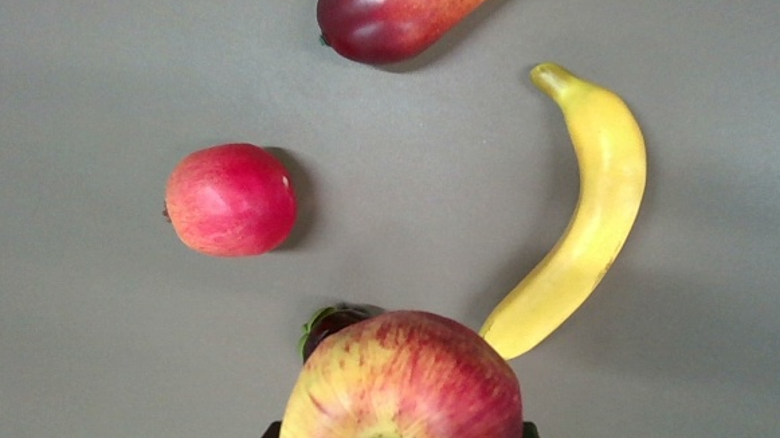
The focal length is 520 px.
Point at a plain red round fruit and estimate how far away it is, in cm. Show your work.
Location: (231, 206)
Opposite edges: (165, 199), (296, 199)
Size in pixels = 296 - 165 = 131 px
Physical size ~ 7.7 cm
Distance from the camera = focal length * physical size / size in pixels = 520 * 7.7 / 131 = 30.6 cm
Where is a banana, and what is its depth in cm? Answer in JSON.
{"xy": [604, 130], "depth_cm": 29.6}
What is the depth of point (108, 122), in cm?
38.3
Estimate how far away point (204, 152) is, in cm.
32.0
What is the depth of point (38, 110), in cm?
39.0
